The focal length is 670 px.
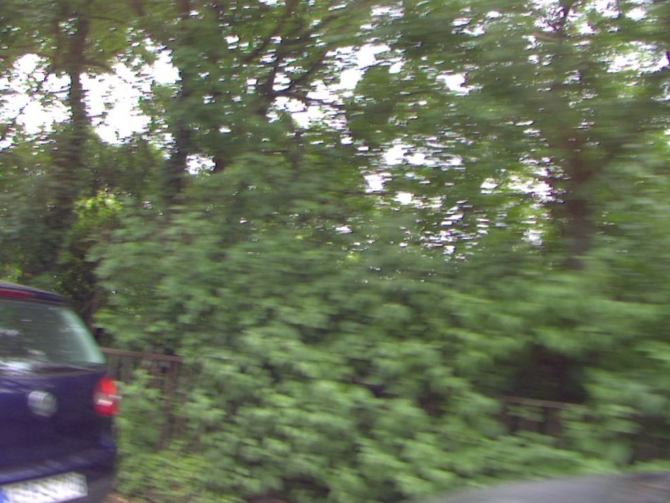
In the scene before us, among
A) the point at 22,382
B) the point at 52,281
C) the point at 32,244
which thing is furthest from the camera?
the point at 52,281

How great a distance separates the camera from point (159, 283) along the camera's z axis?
4.97 m

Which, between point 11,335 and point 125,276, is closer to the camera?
point 11,335

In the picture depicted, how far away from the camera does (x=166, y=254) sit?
4653 millimetres

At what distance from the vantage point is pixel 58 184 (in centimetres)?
664

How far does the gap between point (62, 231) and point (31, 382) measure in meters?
4.11

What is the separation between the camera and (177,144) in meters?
5.48

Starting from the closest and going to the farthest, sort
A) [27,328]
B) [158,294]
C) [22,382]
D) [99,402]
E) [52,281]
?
[22,382]
[99,402]
[27,328]
[158,294]
[52,281]

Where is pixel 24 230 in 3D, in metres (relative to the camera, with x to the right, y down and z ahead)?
(-2.78, -0.19, 5.70)

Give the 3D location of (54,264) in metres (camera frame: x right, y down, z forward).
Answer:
(-2.95, 0.12, 6.68)

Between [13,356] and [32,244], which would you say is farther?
[32,244]

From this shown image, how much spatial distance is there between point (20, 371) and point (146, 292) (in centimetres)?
240

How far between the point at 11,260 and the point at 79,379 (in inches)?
126

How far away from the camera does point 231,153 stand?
5.44 m

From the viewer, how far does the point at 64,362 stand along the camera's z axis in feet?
11.1

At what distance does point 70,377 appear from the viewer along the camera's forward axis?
3.17 meters

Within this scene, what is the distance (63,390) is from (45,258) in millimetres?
3861

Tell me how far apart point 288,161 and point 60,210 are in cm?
266

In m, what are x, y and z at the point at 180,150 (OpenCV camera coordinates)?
(-1.29, -0.79, 5.47)

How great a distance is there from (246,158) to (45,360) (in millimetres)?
2012

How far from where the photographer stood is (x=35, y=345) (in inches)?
146

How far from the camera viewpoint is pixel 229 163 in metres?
5.35

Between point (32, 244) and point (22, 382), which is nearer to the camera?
point (22, 382)
